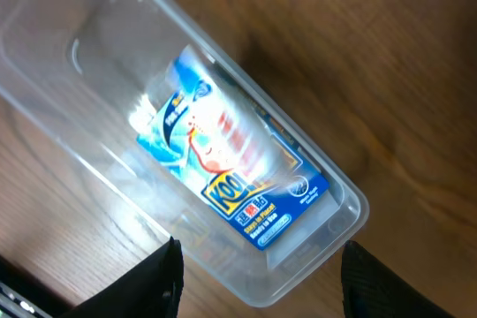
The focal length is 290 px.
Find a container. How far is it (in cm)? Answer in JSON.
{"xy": [76, 53], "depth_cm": 29.0}
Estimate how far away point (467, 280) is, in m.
0.341
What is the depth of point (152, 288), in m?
0.070
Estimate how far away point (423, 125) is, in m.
0.303
